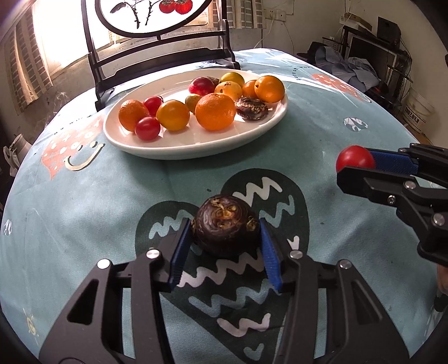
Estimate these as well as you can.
Let me know whether the dark wrinkled fruit seen at (226, 226) exceeds 0.07 m in width. Return a boolean.
=> false
Estimate the camera's range to the red tomato seen at (148, 126). Reply in plain English.
=> It's about 0.173 m away.
Camera-to-white plate seen at (193, 148) range? Reply in plain English.
=> The camera is 0.132 m from the white plate seen at (193, 148).
Compute the norm of the vector from the white plate seen at (193, 148) to the red tomato seen at (148, 126). Reply in plain English.
=> I get 0.081 m.
